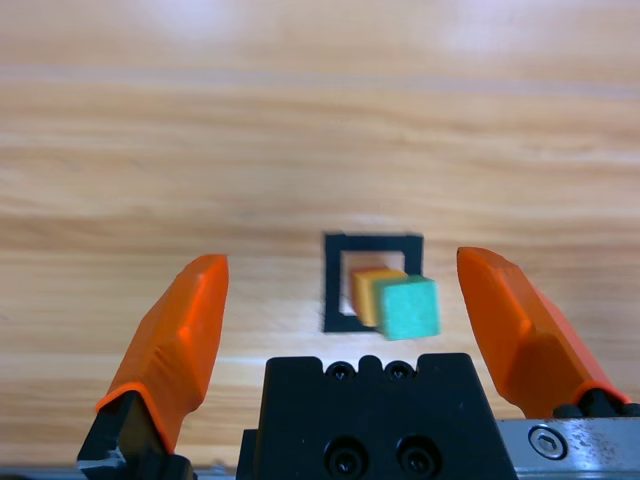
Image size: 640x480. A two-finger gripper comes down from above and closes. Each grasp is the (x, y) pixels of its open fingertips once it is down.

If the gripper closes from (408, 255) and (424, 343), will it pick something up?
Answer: Yes

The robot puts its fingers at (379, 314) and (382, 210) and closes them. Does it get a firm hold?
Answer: No

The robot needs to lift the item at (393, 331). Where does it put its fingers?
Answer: [[404, 252], [405, 350]]

